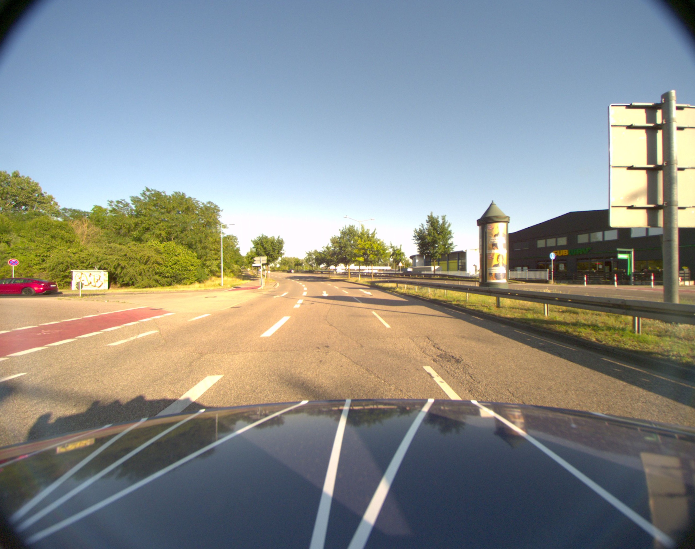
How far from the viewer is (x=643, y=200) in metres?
5.97

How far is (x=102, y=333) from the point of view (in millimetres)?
7357

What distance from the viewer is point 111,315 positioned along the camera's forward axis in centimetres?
1048

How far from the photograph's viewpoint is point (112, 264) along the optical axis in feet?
84.6

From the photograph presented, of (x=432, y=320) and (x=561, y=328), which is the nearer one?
(x=561, y=328)

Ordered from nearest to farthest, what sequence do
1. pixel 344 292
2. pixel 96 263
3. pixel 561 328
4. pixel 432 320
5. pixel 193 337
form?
pixel 561 328, pixel 193 337, pixel 432 320, pixel 344 292, pixel 96 263

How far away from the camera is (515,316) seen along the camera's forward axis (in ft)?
24.7

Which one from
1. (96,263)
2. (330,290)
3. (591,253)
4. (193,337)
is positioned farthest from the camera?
(591,253)

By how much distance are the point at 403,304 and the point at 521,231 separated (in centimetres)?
3278

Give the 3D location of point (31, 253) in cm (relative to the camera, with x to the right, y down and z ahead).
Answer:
(-3378, -256, 2601)

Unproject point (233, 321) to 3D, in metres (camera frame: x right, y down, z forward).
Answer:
(-4.34, 1.66, 9.17)

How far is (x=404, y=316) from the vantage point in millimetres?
9169

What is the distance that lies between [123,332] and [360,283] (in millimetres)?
23289

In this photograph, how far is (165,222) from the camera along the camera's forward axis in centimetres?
3761

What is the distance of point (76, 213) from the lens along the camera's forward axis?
53.1 metres

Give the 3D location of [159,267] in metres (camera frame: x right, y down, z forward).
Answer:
(-22.20, -1.20, 28.69)

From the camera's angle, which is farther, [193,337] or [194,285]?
[194,285]

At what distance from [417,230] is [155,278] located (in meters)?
34.8

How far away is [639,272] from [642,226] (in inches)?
972

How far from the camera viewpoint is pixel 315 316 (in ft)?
33.0

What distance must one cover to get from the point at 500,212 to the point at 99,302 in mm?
25047

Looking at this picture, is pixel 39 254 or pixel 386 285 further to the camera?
pixel 39 254

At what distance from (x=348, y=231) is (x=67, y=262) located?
114 feet
